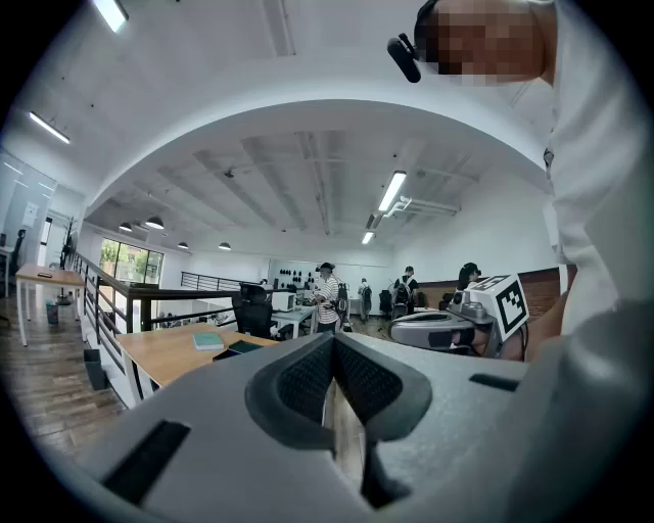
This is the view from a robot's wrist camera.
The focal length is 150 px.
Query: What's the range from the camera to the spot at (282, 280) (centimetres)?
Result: 607.9
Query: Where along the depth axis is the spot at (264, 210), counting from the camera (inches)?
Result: 209.6
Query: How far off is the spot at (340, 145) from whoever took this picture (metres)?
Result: 2.306
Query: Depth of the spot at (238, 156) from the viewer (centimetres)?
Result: 267.4
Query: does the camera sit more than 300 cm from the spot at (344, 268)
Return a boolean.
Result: true
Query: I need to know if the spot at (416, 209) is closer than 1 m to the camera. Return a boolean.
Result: false
